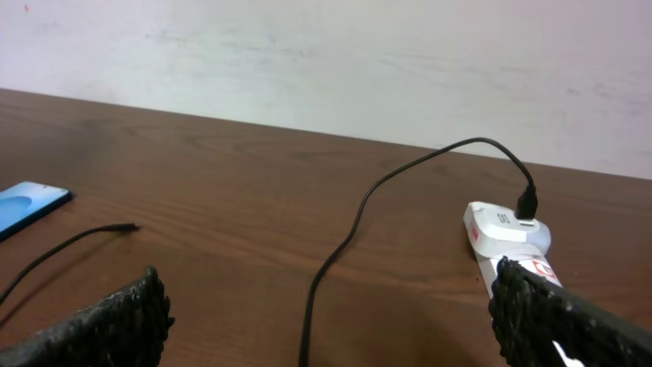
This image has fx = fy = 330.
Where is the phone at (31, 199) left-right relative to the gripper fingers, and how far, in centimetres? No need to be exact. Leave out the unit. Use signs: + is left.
34
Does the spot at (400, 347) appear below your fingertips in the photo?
yep
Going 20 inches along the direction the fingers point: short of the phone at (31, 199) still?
nope
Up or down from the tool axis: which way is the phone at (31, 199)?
down
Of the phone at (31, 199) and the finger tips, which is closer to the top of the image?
the phone at (31, 199)
